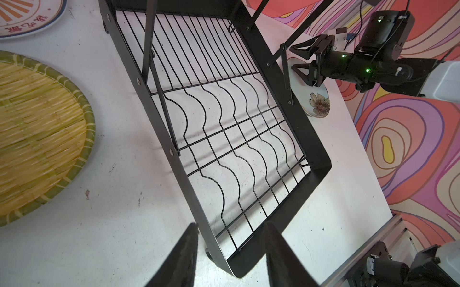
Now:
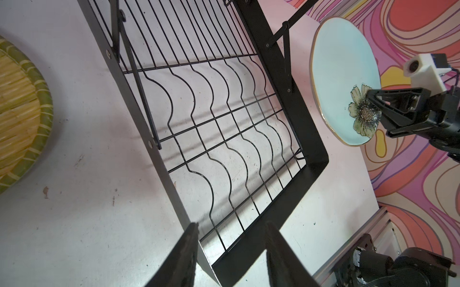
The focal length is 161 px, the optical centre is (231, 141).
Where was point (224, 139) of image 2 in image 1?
[232, 148]
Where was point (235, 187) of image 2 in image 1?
[243, 192]
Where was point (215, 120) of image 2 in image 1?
[223, 131]
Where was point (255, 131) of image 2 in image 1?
[260, 140]
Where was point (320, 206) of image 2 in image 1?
[328, 212]
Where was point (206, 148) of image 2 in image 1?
[216, 156]
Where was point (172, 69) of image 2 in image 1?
[186, 89]
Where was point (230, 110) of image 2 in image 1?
[236, 122]
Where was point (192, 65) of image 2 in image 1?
[203, 85]
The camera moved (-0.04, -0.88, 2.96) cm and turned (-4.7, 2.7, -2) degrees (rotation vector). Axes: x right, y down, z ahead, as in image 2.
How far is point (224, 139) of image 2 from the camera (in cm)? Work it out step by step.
Match in image 1: (232, 148)
Lens distortion: small
With the camera's turn undone = (232, 148) rotated by (4.7, -2.7, 2) degrees = (224, 135)
Parallax in y = 135 - 139 = -4 px, too small to triangulate
Depth ≈ 26.2 cm
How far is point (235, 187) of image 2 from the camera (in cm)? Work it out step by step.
Match in image 1: (243, 192)
Lens distortion: small
With the camera's turn undone = (243, 192) rotated by (4.7, -2.7, 2) degrees = (234, 178)
Parallax in y = 178 - 187 = -9 px, too small to triangulate
Depth ≈ 25.5 cm
